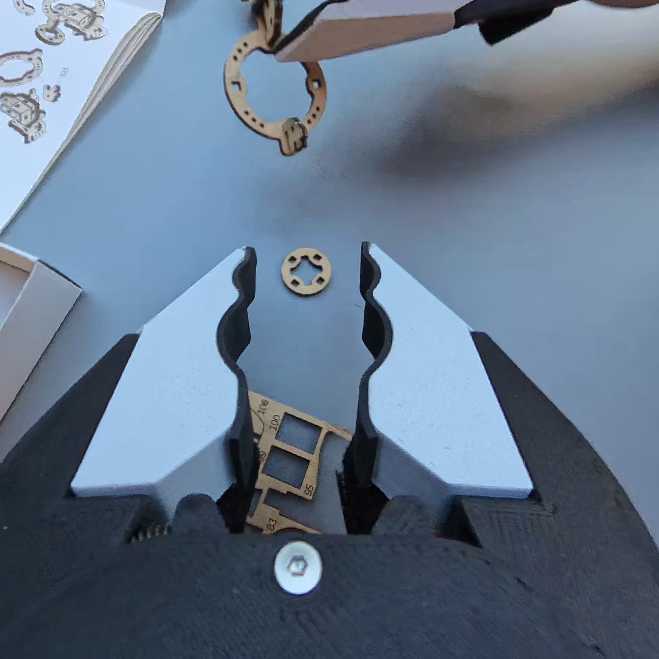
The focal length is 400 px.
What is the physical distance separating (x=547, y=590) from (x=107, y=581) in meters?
0.06

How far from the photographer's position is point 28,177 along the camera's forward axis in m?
0.17

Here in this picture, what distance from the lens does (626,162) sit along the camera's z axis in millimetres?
207

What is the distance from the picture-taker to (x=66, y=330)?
16.1 centimetres

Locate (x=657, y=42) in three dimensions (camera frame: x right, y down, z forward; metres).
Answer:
(0.190, -0.170, 0.231)

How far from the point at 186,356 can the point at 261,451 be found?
0.08 metres

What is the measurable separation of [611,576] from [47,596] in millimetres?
70

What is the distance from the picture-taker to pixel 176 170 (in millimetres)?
182

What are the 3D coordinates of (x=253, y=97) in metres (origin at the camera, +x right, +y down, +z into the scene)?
(-0.041, -0.122, 0.196)

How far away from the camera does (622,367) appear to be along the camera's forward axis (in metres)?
0.18

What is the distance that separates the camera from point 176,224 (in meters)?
0.18

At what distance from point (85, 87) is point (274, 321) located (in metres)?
0.15

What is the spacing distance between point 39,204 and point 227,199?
85 mm

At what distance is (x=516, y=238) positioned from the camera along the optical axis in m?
0.19

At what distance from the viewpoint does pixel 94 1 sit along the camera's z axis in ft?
0.62

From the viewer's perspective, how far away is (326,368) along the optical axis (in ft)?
0.55

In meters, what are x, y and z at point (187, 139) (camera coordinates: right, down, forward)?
(-0.072, -0.095, 0.187)
